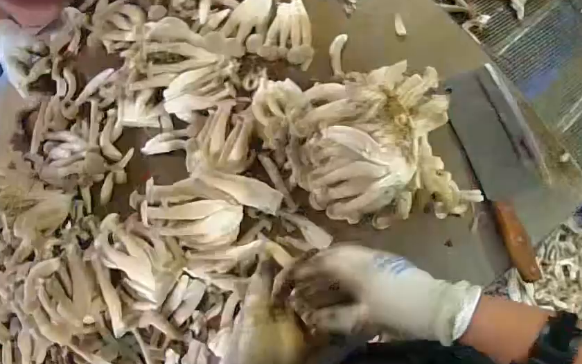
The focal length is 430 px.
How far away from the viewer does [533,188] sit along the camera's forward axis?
1.674 feet

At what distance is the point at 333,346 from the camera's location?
40.9cm

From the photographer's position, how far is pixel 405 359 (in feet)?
1.144

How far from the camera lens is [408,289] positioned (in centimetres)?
33.8

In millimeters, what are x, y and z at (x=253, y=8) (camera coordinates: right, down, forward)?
(-63, -268, 617)

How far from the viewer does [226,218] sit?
53.6cm

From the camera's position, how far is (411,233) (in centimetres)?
53.8

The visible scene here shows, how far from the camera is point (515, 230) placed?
0.503 metres

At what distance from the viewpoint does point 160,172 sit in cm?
61.0

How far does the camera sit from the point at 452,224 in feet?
1.732

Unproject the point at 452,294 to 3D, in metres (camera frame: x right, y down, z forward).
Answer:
(0.138, 0.094, 0.337)

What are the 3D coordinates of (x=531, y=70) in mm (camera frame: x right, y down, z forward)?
(434, -229, 691)
